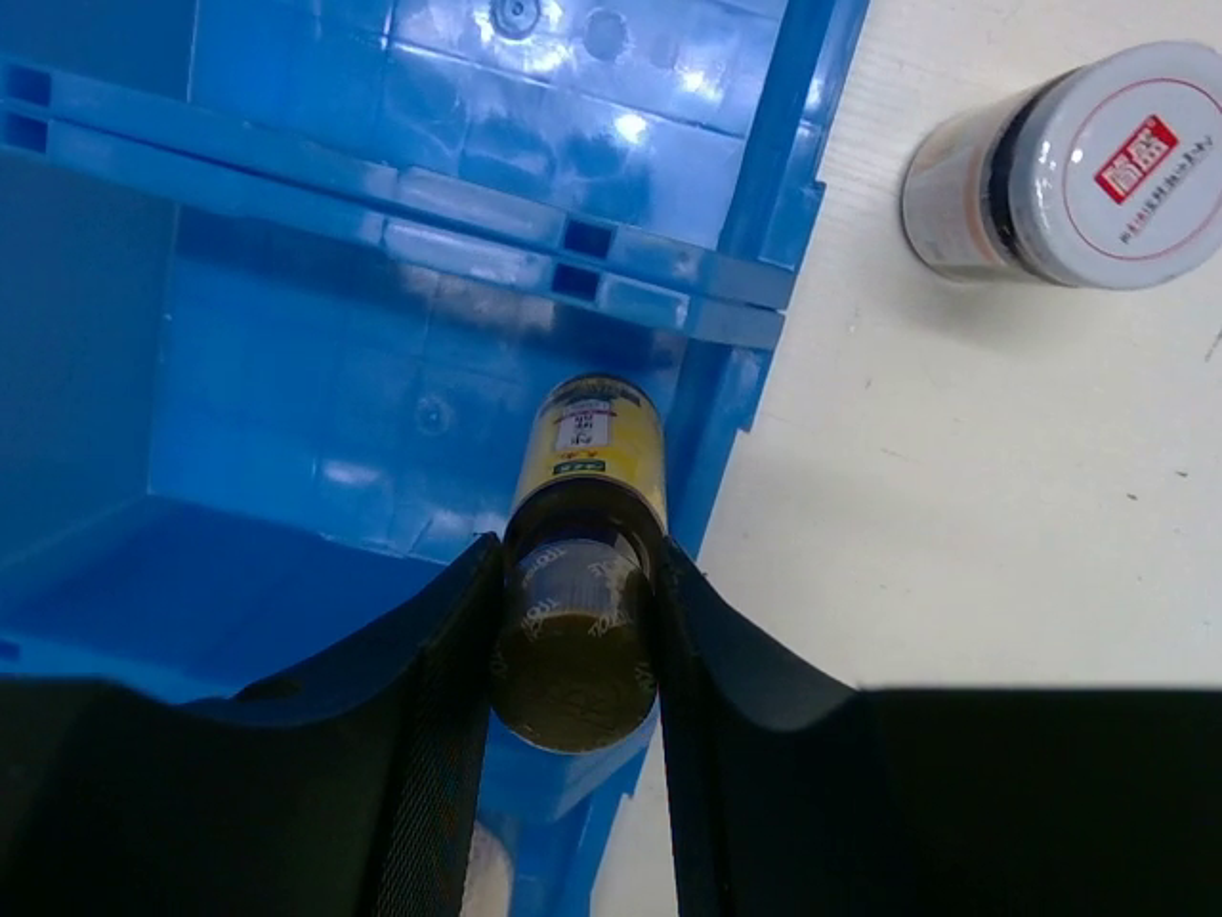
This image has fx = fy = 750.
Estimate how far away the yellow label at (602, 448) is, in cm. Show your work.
Physical size ≈ 3.5 cm
Opposite edges: (530, 437), (662, 457)
Size in the image = √((662 - 530)² + (457 - 437)²) = 134 px
Depth = focal length × physical size / size in the image = 750 × 3.5 / 134 = 19.6 cm
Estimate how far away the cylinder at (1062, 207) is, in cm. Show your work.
Physical size ≈ 5.4 cm
Opposite edges: (1062, 75), (1062, 283)
Size in the image = 283 - 75 = 208 px
Depth = focal length × physical size / size in the image = 750 × 5.4 / 208 = 19.5 cm
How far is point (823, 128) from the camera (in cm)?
22.9
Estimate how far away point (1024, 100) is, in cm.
21.2
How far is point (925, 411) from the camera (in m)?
0.307
